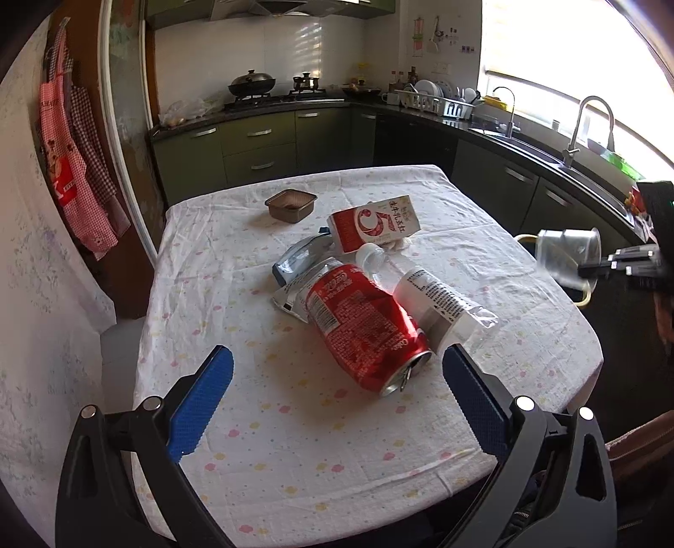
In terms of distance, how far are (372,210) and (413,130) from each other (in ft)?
3.508

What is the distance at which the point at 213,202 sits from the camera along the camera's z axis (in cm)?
42.4

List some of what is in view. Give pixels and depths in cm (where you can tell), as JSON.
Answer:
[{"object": "wide kitchen window", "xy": [589, 55]}, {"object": "white dotted tablecloth", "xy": [295, 421], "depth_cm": 18.8}]

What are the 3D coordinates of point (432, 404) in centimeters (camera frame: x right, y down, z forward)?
(8.7, 11.1, 19.7)

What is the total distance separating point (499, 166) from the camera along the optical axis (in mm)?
774

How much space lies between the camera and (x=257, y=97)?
1.362 meters

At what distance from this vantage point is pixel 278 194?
42.1 cm

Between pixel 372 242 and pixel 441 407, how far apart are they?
204 millimetres

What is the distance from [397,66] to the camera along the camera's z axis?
4.653 feet

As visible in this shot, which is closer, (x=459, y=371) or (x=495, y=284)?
(x=459, y=371)

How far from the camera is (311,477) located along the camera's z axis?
153 millimetres

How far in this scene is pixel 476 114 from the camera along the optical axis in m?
1.169

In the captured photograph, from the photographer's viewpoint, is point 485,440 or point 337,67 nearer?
point 485,440

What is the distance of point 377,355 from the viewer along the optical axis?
177 millimetres

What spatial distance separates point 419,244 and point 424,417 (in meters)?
0.249

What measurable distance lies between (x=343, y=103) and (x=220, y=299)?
5.302 ft

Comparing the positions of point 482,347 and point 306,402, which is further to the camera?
point 482,347

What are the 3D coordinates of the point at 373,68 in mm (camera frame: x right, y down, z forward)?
(324, -1714, 1602)
